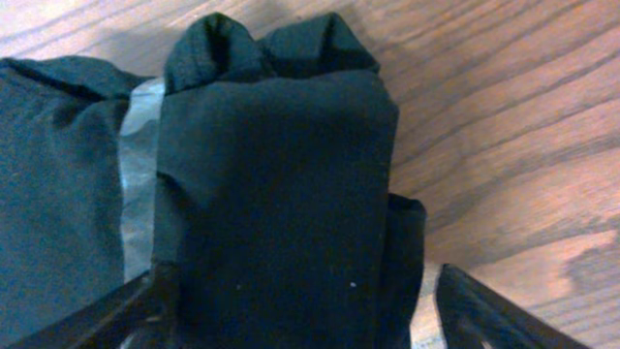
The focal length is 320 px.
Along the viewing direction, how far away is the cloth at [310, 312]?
About 92 millimetres from the camera.
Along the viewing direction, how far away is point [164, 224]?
About 97 millimetres from the camera.
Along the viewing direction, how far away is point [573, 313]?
About 118 millimetres from the camera.
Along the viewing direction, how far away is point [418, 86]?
About 142 millimetres from the camera.
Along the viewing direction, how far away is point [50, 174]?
About 111 millimetres from the camera.
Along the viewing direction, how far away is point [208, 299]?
About 92 millimetres from the camera.
